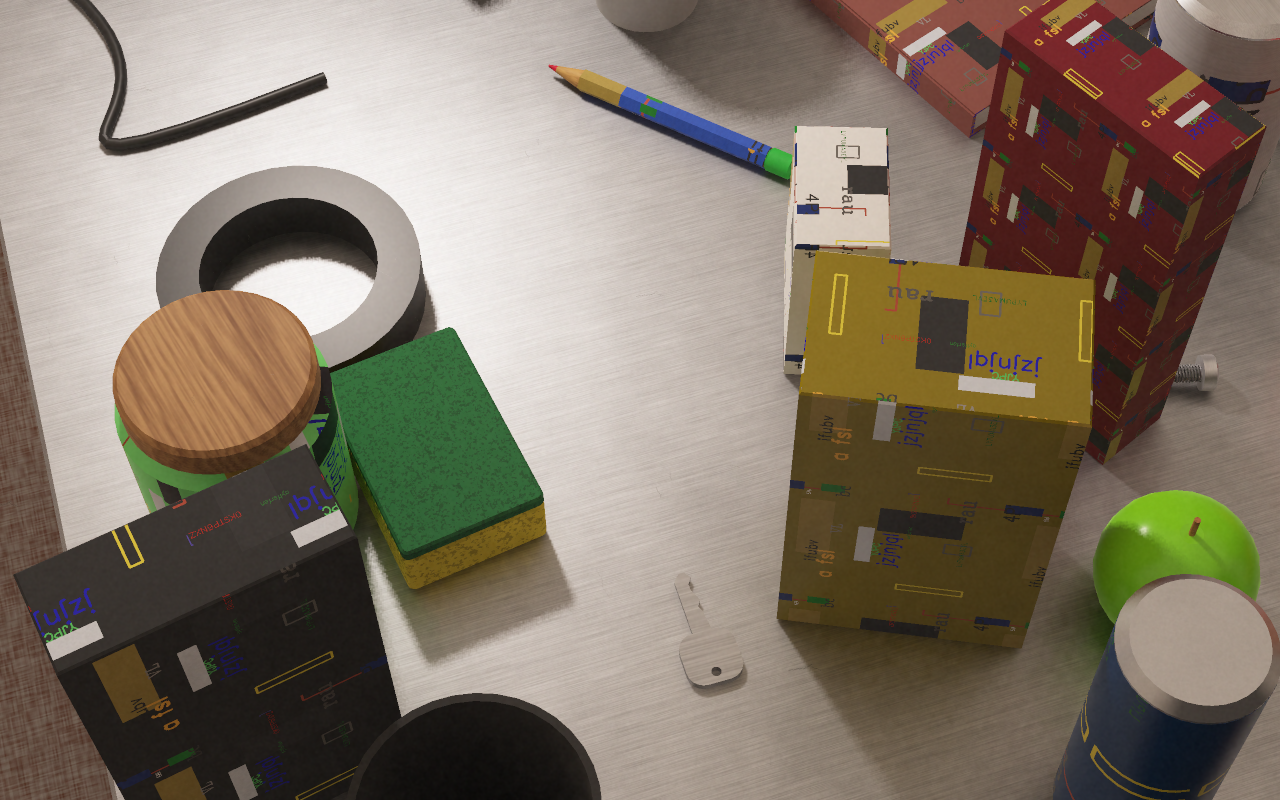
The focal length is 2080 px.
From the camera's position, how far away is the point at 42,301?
0.905m

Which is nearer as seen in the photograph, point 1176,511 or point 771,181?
point 1176,511

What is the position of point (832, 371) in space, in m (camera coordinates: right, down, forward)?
(0.064, -0.009, 0.687)

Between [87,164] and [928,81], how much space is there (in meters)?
0.386

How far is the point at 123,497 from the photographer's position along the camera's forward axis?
849 millimetres

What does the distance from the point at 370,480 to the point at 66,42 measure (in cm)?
31.4

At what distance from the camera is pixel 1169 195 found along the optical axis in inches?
28.25

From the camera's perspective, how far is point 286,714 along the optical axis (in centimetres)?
70.8

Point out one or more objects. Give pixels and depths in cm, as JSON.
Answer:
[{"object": "can", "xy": [1172, 694], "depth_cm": 65.0}, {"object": "box", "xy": [934, 445], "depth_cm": 69.7}]

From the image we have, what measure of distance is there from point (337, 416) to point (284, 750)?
0.130 metres

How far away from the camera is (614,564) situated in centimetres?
83.0

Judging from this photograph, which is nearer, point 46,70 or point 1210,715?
point 1210,715

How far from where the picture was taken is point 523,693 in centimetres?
79.9

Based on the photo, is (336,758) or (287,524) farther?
(336,758)

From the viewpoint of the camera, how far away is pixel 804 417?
2.276 ft

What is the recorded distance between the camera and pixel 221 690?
673 mm

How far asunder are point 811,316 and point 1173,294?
0.506ft

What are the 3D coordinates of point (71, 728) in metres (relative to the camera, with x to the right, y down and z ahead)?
(-0.459, 0.265, 1.677)
